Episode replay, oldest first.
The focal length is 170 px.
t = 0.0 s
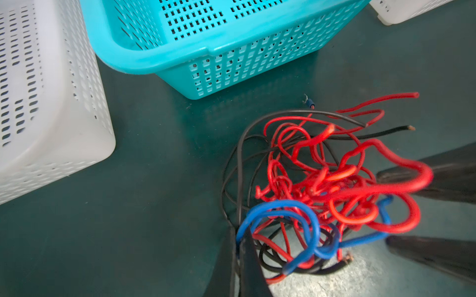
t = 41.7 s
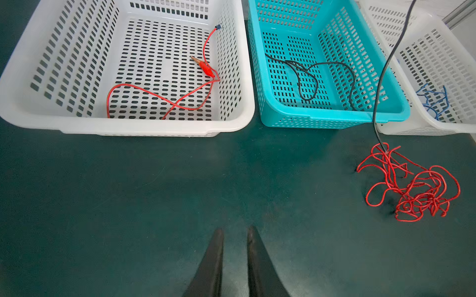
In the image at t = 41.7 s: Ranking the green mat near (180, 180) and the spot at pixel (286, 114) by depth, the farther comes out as the green mat near (180, 180).
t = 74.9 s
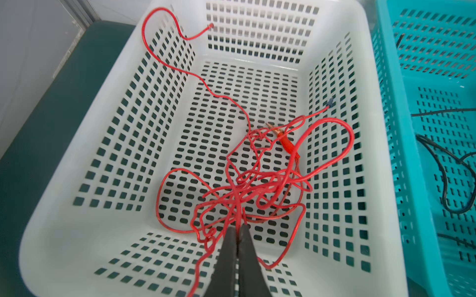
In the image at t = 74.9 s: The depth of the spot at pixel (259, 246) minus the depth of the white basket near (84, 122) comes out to 6.5 cm.
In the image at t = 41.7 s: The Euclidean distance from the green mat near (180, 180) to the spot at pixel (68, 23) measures 25.8 cm.
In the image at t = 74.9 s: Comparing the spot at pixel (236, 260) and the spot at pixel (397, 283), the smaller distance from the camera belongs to the spot at pixel (236, 260).
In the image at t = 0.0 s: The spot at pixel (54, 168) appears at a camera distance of 13.4 cm.
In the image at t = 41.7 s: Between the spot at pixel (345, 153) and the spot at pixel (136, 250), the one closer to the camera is the spot at pixel (136, 250).
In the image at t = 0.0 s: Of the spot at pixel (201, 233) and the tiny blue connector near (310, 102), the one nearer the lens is the spot at pixel (201, 233).
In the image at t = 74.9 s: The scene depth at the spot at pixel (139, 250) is 16.3 cm.
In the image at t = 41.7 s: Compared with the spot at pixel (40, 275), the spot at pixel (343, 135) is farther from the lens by 17.7 cm.
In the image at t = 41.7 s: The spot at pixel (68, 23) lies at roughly 22.3 cm from the camera.
